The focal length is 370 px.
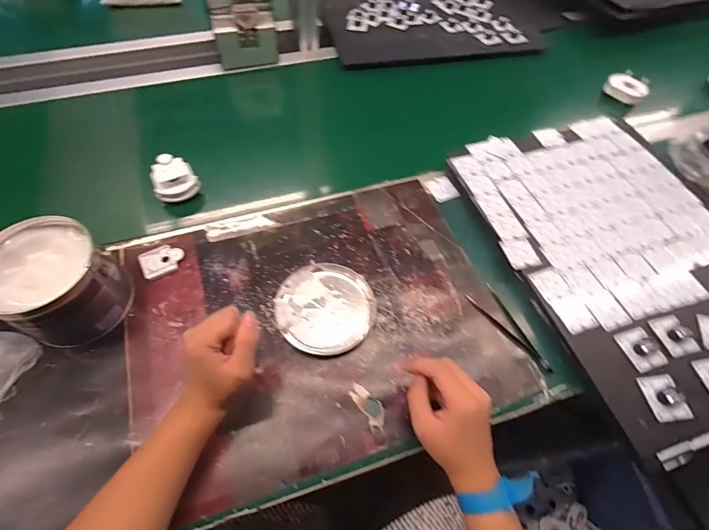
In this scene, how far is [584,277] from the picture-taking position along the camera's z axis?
0.52 metres

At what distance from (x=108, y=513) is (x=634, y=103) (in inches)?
42.47

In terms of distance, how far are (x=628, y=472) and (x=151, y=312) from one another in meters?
1.05

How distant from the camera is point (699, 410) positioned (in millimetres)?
429

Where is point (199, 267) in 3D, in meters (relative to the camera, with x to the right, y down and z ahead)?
(-0.223, 0.005, 0.520)

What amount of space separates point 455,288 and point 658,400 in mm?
252

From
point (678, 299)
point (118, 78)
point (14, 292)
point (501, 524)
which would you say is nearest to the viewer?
point (501, 524)

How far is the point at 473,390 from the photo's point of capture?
374mm

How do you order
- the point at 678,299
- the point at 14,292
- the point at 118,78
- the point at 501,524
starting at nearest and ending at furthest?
the point at 501,524
the point at 14,292
the point at 678,299
the point at 118,78

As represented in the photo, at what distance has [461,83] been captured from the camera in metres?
0.86

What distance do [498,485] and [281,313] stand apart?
0.31 m

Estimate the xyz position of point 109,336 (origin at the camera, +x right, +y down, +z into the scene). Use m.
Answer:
(-0.315, 0.092, 0.458)

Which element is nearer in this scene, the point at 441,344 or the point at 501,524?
the point at 501,524

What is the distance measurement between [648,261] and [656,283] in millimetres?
36

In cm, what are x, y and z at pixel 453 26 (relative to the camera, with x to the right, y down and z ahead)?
(23.4, -56.6, 89.9)

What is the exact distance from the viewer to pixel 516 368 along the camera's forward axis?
466 millimetres

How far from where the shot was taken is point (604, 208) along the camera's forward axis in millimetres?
586

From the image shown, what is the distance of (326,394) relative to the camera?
1.441 ft

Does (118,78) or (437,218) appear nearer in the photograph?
(437,218)

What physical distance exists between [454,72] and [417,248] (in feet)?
1.70

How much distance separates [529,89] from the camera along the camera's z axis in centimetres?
83.4

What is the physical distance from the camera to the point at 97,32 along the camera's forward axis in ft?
3.86

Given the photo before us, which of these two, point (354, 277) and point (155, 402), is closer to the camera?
point (155, 402)
